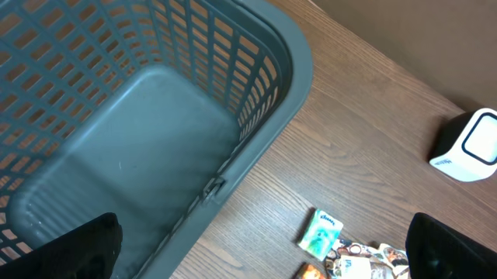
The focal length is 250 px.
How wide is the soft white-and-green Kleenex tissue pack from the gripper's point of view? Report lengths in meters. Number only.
0.053
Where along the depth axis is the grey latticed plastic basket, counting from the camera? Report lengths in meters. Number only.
0.466
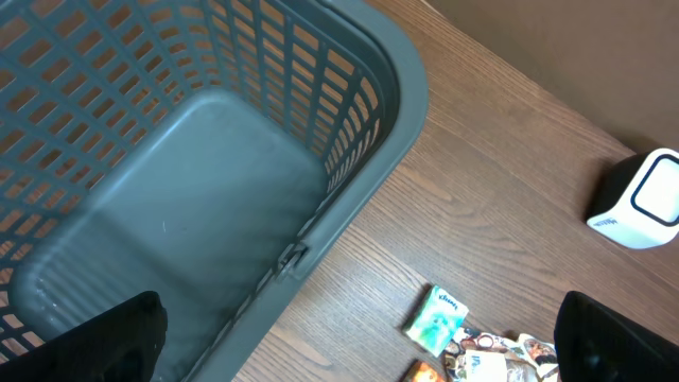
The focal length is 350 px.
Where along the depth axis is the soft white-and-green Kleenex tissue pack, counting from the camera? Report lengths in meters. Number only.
0.448
